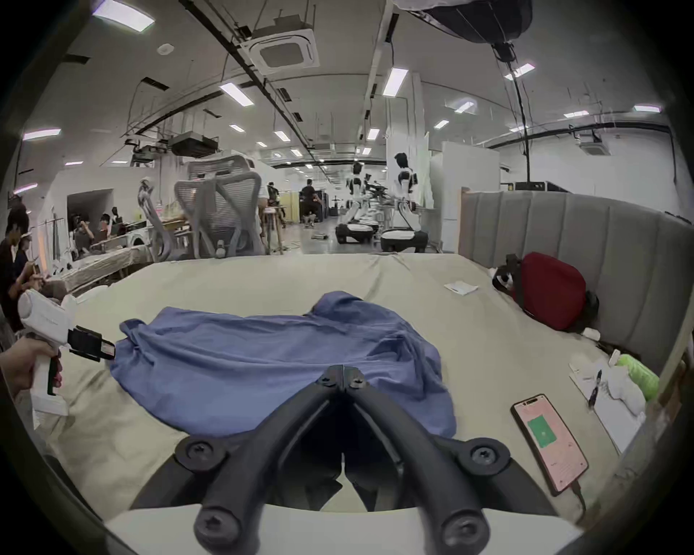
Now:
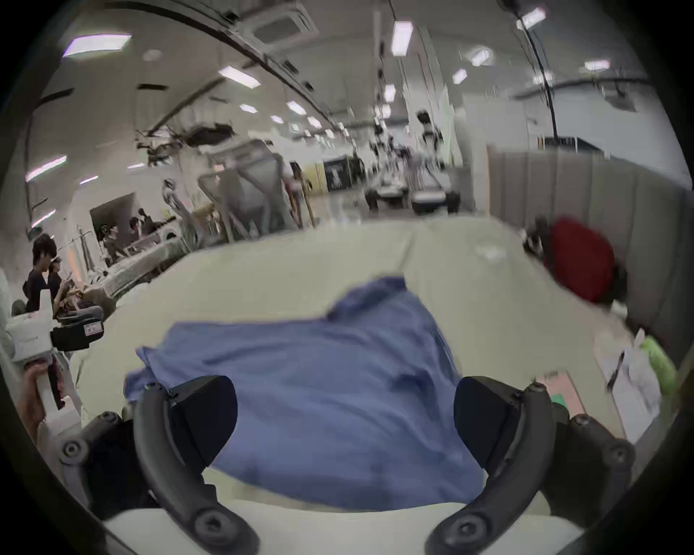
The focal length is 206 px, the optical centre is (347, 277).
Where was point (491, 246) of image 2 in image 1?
[461, 281]
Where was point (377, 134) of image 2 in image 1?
[355, 172]
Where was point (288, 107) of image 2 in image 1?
[275, 133]
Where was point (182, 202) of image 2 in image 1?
[155, 209]
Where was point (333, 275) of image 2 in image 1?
[299, 302]
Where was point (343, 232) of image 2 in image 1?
[313, 260]
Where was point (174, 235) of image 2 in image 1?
[141, 242]
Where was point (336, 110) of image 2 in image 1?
[319, 144]
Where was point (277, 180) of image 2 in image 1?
[253, 201]
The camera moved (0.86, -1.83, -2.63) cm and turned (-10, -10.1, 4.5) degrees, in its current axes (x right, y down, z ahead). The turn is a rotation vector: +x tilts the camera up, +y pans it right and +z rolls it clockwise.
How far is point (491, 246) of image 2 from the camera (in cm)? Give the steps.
Same point in image 1: (461, 281)
Lens distortion: too large to triangulate
Estimated depth ≈ 58.1 cm
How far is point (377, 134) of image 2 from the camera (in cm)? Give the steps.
Same point in image 1: (355, 172)
Lens distortion: too large to triangulate
Estimated depth ≈ 309.3 cm
